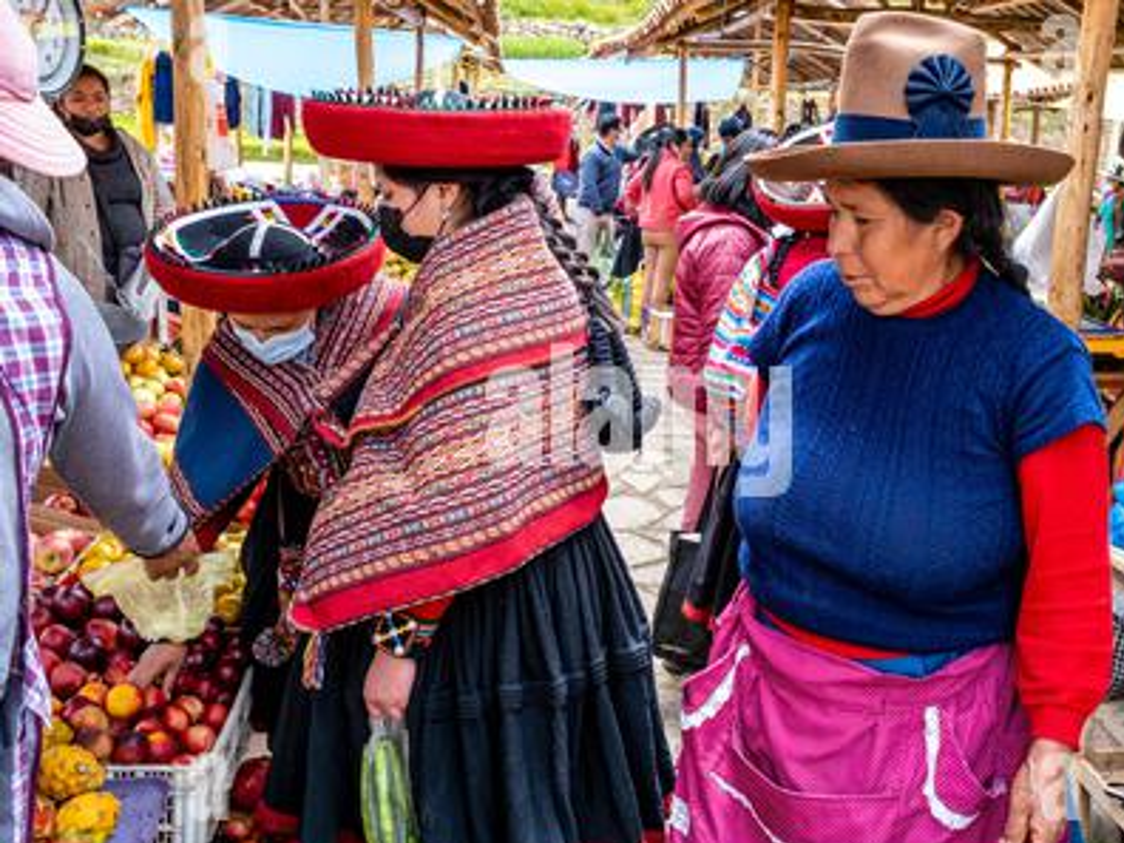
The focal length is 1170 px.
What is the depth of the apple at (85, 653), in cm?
264.1
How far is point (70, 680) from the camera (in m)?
2.564
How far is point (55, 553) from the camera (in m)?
3.205
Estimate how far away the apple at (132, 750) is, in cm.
238.5
